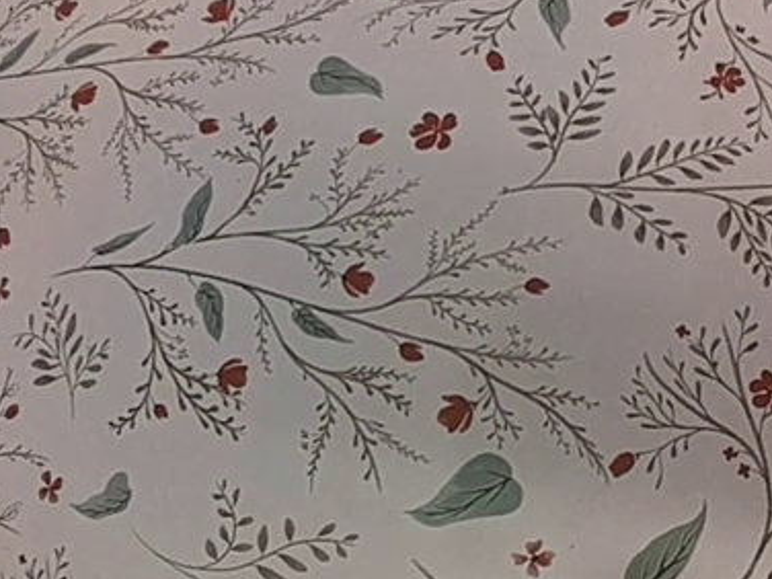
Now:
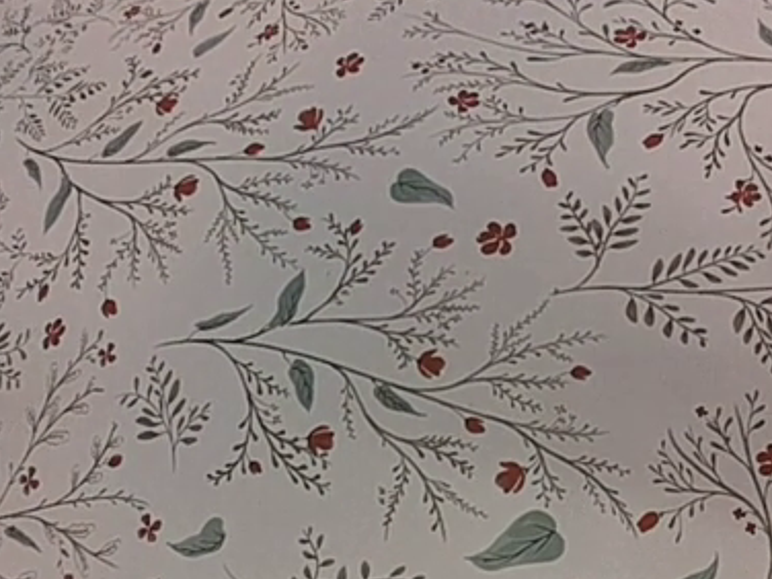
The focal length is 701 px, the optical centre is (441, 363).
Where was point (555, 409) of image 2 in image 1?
[507, 330]
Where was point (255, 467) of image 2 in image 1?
[161, 410]
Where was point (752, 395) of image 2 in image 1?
[742, 312]
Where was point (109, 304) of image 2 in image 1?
[3, 234]
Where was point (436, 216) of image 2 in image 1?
[362, 108]
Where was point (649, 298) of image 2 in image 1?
[617, 197]
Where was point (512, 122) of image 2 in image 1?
[451, 0]
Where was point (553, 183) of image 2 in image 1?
[499, 67]
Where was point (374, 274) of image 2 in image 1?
[291, 178]
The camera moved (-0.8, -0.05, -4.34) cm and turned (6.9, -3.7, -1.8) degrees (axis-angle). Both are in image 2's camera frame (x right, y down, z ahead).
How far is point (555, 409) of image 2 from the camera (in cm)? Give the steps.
Same point in image 1: (507, 330)
Lens distortion: small
Corrected for the turn = (507, 330) rotated by (-6.9, 3.7, 1.8) degrees = (553, 417)
Disparity in y = 417 - 409 = 8 px, too small to triangulate
Depth: about 25.7 cm
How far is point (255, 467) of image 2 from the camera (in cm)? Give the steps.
Same point in image 1: (161, 410)
Lens distortion: too large to triangulate
Depth: about 27.7 cm
